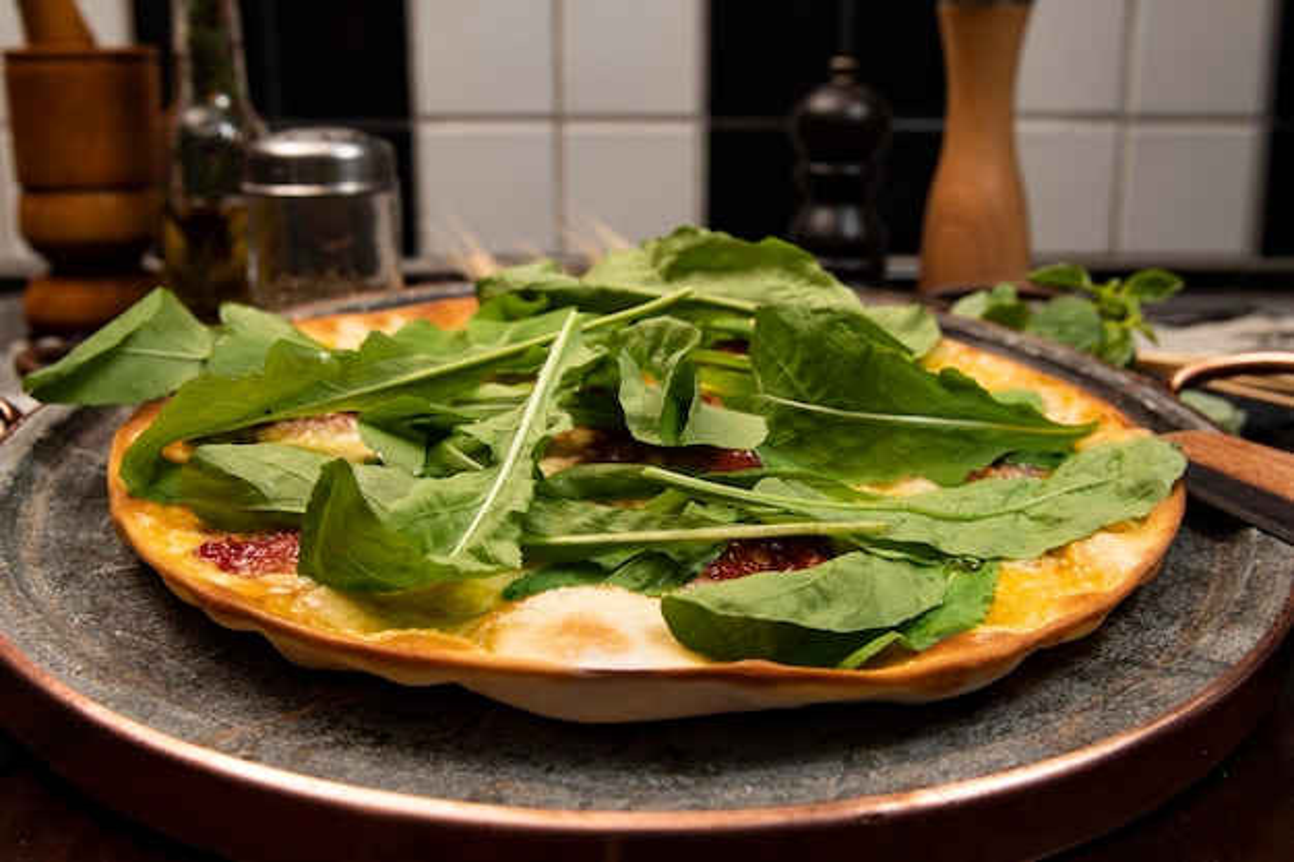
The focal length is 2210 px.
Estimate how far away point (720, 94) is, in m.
1.29
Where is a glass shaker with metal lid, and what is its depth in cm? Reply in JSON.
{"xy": [321, 216], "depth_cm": 98.6}
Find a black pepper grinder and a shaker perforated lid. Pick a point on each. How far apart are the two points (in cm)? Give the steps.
Black pepper grinder: at (842, 174), depth ≈ 107.0 cm
Shaker perforated lid: at (319, 164), depth ≈ 98.0 cm
Offset in the image plane ≈ 24.0 cm
Depth offset = 107.0 − 98.0 = 9.0 cm
Total distance = √(offset in the image plane² + depth offset²) = √(24.0² + 9.0²) = 25.6 cm
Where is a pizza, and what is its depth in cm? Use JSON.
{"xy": [643, 497], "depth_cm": 68.0}
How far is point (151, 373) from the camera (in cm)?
73.0
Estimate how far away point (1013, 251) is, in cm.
108.5
